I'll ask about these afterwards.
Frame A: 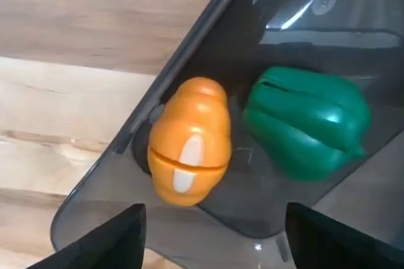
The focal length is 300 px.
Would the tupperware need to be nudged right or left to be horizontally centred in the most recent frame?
Right
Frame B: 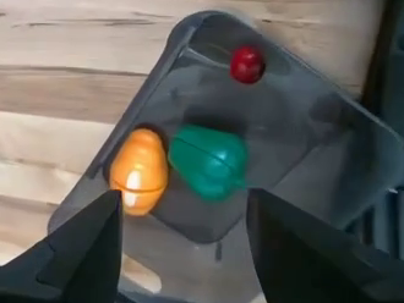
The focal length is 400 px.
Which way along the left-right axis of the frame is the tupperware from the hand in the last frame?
Right
